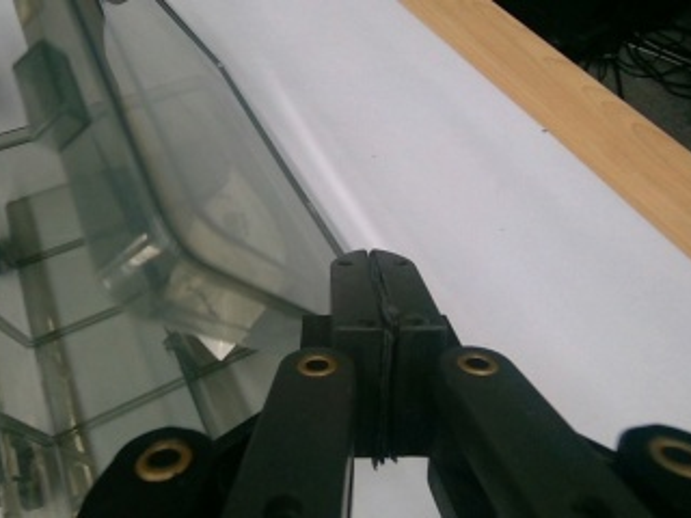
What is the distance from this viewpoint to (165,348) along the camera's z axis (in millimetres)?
213

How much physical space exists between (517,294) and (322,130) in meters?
0.154

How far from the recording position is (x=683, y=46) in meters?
1.495

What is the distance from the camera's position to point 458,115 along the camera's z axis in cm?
31.3

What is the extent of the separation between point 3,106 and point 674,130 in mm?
1523

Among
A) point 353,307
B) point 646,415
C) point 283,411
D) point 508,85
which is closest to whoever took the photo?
point 283,411

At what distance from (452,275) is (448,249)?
0.63 inches

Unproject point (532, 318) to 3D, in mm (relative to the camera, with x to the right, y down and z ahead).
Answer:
(92, 29, 236)

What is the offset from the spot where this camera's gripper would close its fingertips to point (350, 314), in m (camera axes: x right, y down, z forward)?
(-0.004, 0.003, -0.030)

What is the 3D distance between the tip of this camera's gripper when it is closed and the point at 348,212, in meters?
0.155

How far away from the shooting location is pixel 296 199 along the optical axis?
0.262m

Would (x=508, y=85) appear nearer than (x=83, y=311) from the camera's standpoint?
No

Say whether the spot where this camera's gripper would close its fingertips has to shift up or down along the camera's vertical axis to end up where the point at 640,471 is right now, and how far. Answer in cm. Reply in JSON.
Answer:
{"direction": "down", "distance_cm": 1.8}

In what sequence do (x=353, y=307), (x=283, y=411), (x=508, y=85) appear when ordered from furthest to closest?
(x=508, y=85) → (x=353, y=307) → (x=283, y=411)

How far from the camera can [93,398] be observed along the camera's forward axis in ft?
0.653

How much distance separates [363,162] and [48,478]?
0.722 ft

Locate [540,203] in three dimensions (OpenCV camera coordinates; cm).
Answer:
(11.3, -3.2, 27.6)

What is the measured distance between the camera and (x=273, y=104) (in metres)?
0.309

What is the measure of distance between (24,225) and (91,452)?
0.133m

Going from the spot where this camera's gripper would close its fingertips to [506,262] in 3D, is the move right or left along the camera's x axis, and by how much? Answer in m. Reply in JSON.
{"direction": "right", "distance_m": 0.081}

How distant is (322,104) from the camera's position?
12.28 inches

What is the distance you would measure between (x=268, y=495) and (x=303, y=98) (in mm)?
298

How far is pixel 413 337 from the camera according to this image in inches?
3.06

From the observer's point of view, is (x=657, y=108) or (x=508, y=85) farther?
(x=657, y=108)

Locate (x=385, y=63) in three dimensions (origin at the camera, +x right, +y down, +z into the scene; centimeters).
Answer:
(2.9, -14.2, 34.0)

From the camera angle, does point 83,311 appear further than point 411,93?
No

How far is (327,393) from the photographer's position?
6.6cm
